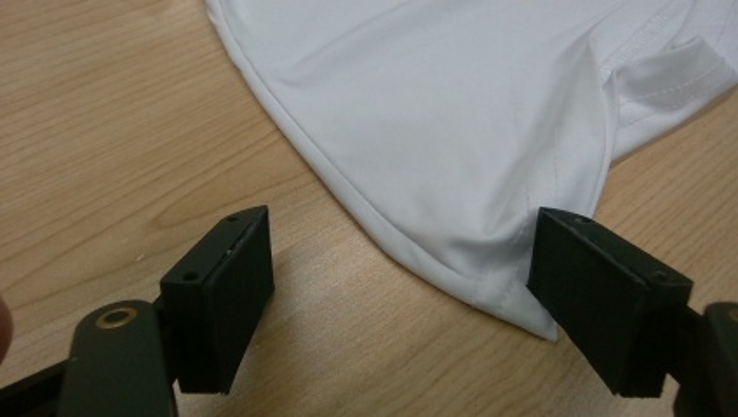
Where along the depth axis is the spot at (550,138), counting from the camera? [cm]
13.3 cm
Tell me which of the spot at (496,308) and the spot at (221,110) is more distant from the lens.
the spot at (221,110)
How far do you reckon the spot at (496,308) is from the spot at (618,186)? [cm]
6.3 cm
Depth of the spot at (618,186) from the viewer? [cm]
12.5 cm
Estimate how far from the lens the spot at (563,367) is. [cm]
9.7 cm
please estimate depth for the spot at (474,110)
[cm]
13.9 cm
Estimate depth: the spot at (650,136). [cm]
13.6 cm
